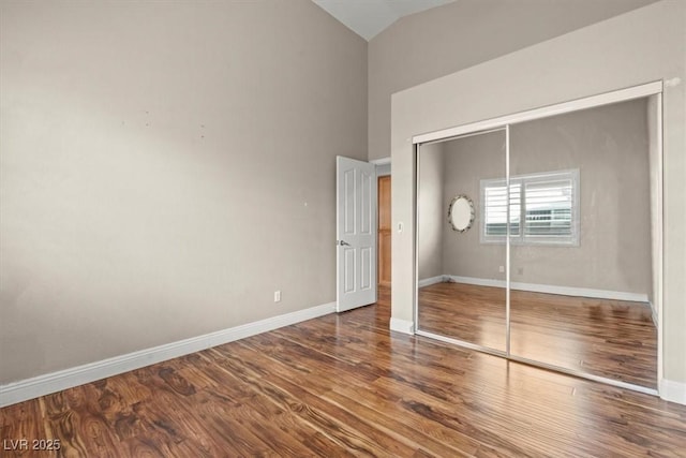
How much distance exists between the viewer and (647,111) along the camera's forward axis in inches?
88.7

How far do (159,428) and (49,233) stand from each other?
1.63 metres

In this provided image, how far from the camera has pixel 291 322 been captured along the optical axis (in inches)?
153

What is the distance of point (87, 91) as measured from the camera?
8.09ft

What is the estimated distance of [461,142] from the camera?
320 centimetres

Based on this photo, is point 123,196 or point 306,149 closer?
point 123,196

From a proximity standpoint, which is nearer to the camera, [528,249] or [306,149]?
[528,249]

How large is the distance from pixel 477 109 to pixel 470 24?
1868mm

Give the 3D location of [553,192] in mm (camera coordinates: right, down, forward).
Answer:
(1784, -309, 2658)

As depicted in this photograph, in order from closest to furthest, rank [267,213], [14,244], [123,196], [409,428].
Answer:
[409,428] < [14,244] < [123,196] < [267,213]

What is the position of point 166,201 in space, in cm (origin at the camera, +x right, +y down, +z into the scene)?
(-163, -26, 289)

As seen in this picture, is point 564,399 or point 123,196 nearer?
point 564,399

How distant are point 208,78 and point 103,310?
2.34 metres

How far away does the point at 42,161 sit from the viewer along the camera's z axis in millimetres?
2281

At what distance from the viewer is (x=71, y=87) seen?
2395 mm

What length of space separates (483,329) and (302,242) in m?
2.30

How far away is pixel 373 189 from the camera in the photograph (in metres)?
4.90

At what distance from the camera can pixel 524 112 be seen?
277 centimetres

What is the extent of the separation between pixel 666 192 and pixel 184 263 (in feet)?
12.7

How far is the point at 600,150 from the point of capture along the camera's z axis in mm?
2443

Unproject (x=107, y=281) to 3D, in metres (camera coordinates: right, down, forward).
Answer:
(-1.93, 0.43, 2.57)

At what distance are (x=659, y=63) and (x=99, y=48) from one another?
4.15m

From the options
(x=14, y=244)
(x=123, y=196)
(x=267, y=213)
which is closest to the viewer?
(x=14, y=244)
